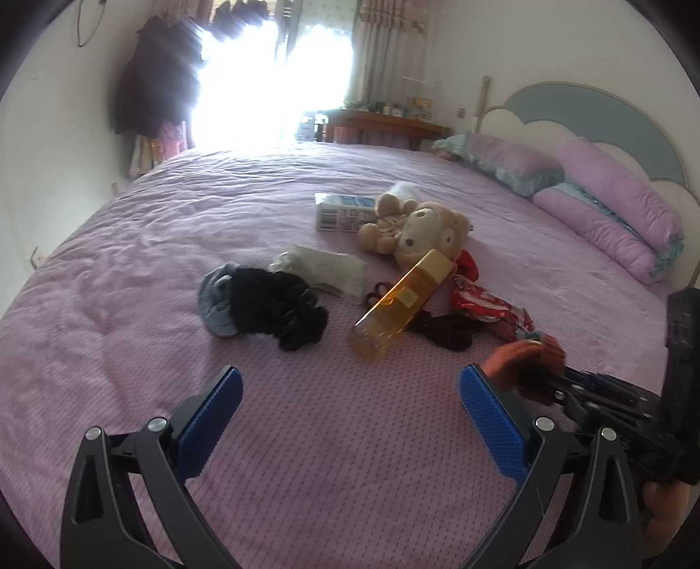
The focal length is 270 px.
Q1. Which has the lower depth value, point x=186, y=147 or point x=147, y=204?
A1. point x=147, y=204

Q2. What distance separates point x=382, y=159 from the camera? A rough figure will do.
A2. 976 mm

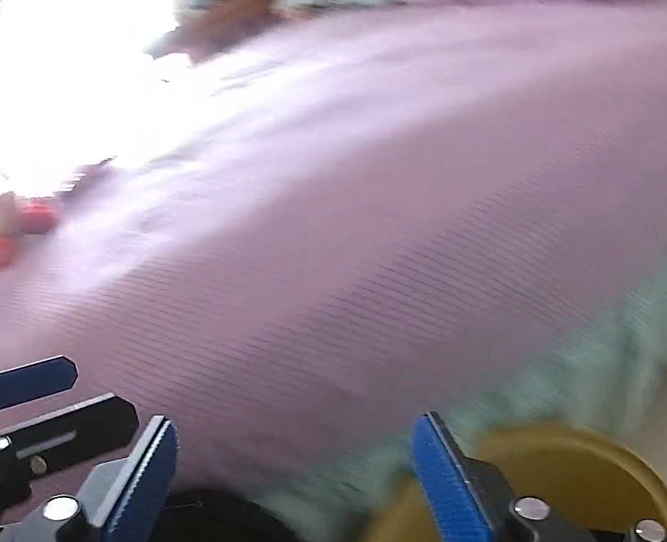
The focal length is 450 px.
Q3. Which has the lower depth value, point x=103, y=24 or point x=112, y=187?
A3. point x=112, y=187

Q4. What distance separates point x=489, y=231 from the camera? A rough figure will do.
A4. 241 mm

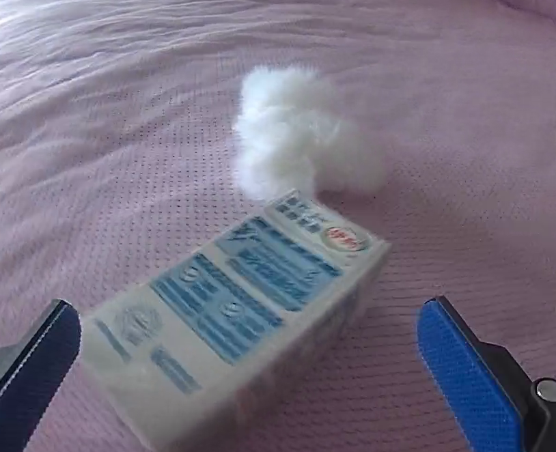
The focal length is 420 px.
Q5. Which has the lower depth value, point x=407, y=140 or point x=334, y=425?
A5. point x=334, y=425

Q6. What distance separates point x=534, y=3 from the camera? A rough figure will do.
A6. 671 mm

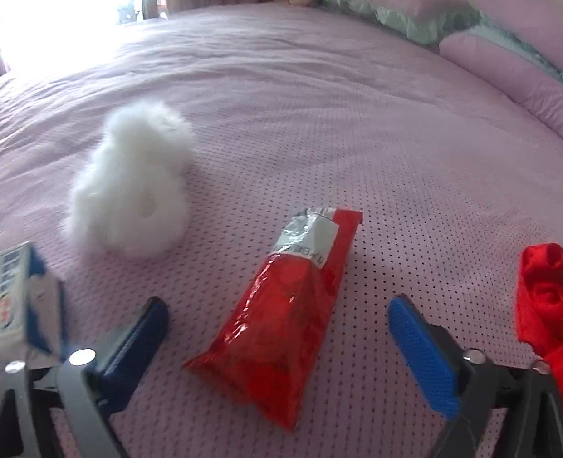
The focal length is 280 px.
Q7. Which has the lower depth value, point x=113, y=311 or point x=440, y=367?
A7. point x=440, y=367

Q8. What distance separates point x=292, y=214 from the camera? A rough figure will do.
A8. 166 mm

